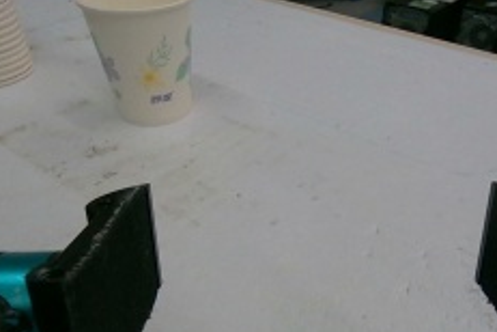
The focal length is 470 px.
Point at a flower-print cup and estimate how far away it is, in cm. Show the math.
Position in the image: (134, 54)
Opposite edges: (100, 52), (190, 52)
Size in pixels = 190 - 100 = 90 px
Real size ~ 5.7 cm
Depth = focal length * real size / size in pixels = 470 * 5.7 / 90 = 29.8 cm
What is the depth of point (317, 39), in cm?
46.2
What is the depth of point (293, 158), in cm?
30.2
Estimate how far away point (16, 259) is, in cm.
8.5
